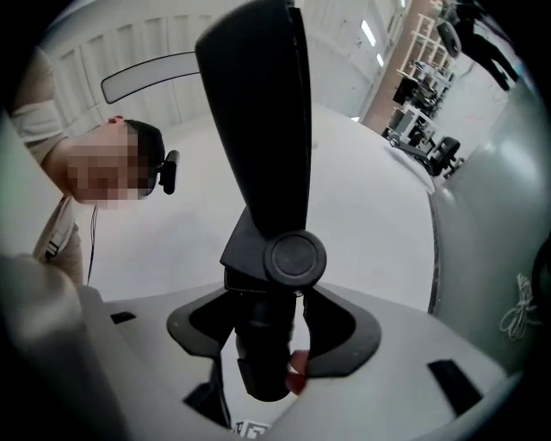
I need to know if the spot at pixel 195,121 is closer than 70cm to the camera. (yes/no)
no
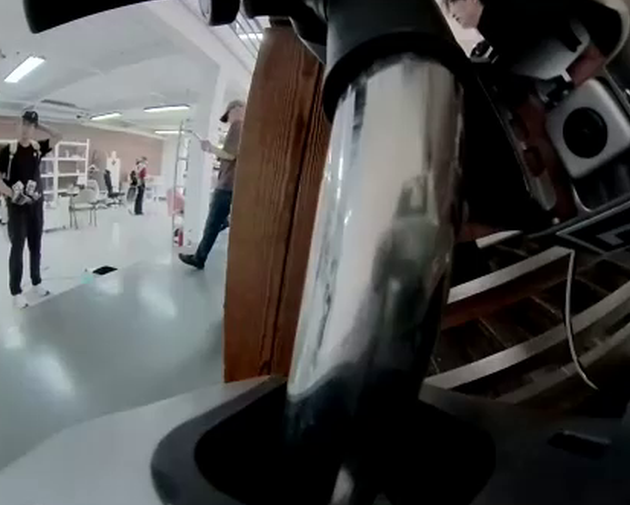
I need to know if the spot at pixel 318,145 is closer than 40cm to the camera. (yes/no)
yes
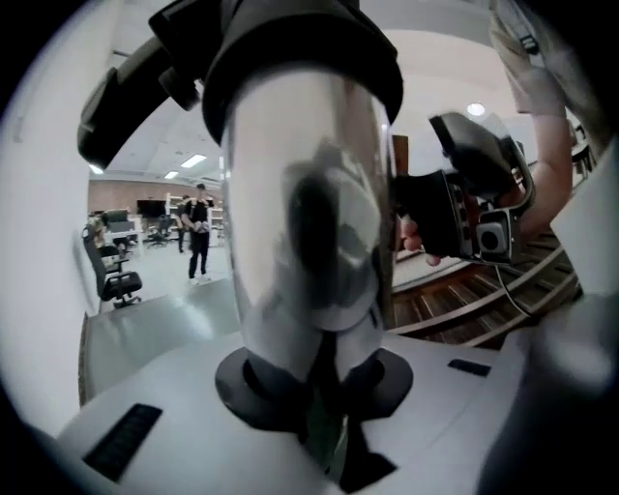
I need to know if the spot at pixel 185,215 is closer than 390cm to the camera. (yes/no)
yes
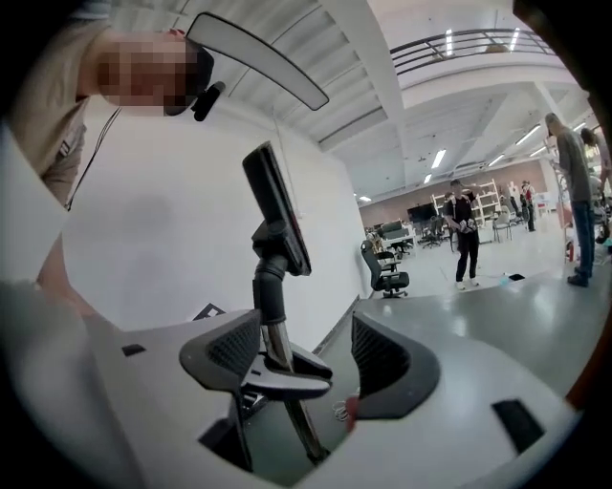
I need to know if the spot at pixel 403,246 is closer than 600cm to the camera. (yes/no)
yes
